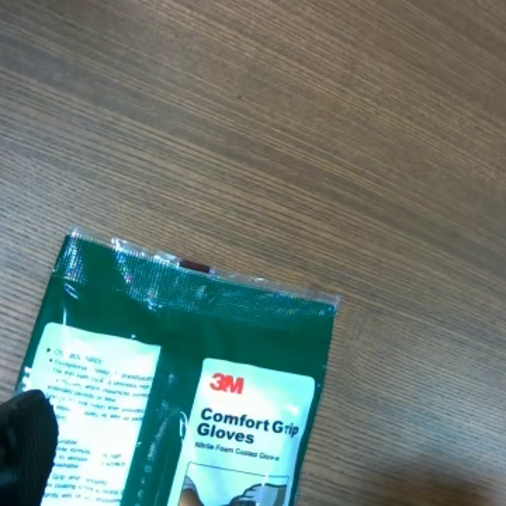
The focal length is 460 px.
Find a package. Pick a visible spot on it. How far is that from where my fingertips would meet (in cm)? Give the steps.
Where the fingertips would meet: at (289, 415), depth ≈ 9.5 cm
Package: at (174, 360), depth ≈ 21.1 cm
Forward = object depth − fingertip depth = 21.1 − 9.5 = 11.6 cm
Right of the fingertips ≈ -5.4 cm
Down from the fingertips ≈ 1.6 cm
Distance = √(forward² + right² + down²) = √(11.6² + (-5.4)² + 1.6²) = 12.9 cm
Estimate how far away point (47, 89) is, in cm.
21.6
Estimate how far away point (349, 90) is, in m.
0.27
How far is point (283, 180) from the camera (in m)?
0.25
